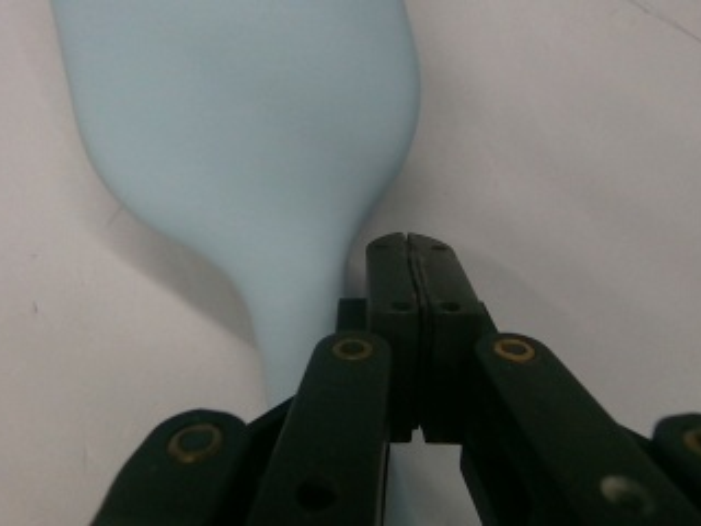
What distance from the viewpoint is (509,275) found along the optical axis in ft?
0.41

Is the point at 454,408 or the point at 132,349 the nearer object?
the point at 454,408

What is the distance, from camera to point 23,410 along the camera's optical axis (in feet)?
0.40

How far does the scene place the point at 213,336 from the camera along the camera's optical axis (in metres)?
0.12

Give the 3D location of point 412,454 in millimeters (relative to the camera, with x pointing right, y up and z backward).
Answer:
(16, -48, -118)

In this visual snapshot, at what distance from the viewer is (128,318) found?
0.12 meters

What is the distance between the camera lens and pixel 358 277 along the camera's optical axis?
11.1 cm

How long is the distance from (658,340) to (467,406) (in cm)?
7.9

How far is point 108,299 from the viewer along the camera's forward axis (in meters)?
0.12

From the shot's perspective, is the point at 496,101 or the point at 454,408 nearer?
the point at 454,408

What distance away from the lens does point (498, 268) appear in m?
0.13

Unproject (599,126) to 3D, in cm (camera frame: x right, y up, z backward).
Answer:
(7.0, 3.8, -13.1)

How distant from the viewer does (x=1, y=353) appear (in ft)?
0.41

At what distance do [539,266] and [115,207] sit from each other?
4.51 inches

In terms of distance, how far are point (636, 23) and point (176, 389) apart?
0.16 metres

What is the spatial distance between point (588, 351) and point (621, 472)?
82mm

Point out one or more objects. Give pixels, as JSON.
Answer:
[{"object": "brush", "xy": [244, 132]}]
